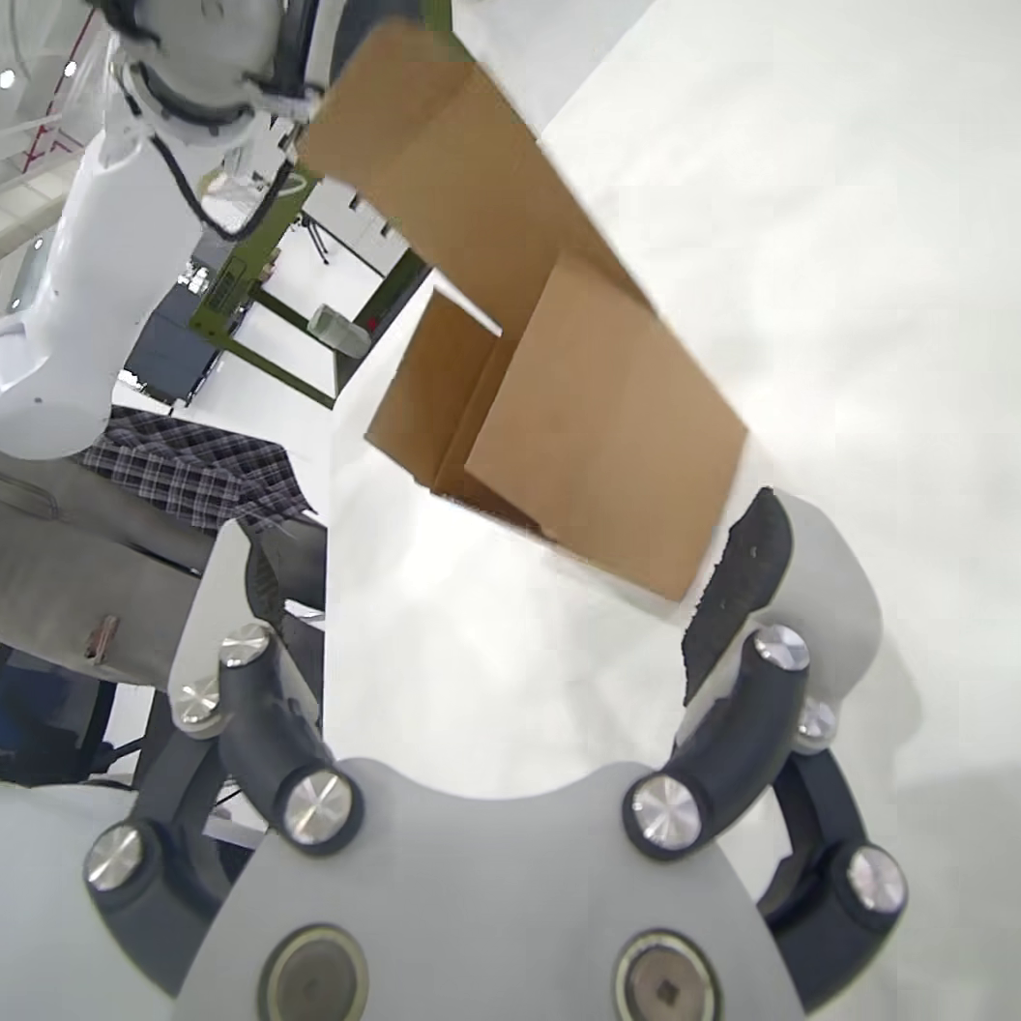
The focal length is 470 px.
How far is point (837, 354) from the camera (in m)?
0.174
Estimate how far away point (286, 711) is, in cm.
7.4
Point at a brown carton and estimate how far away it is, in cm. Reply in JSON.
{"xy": [579, 426], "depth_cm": 13.7}
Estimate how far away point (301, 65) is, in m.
0.197
